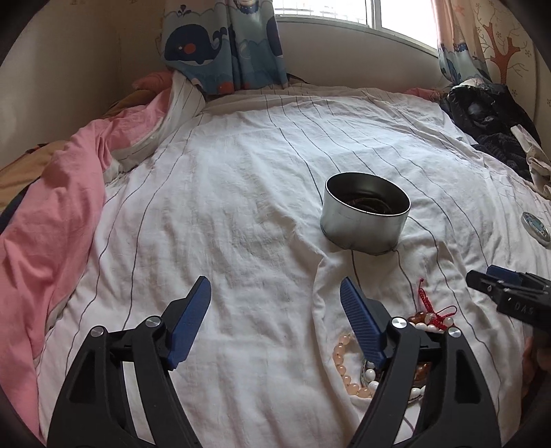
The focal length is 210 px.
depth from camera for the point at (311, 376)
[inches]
4.3 in
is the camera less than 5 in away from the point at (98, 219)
no
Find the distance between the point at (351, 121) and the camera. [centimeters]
56.0 cm
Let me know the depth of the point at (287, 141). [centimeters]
42.9 cm
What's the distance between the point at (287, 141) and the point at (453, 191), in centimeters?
34.1 cm
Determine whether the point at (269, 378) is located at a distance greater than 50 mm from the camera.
yes
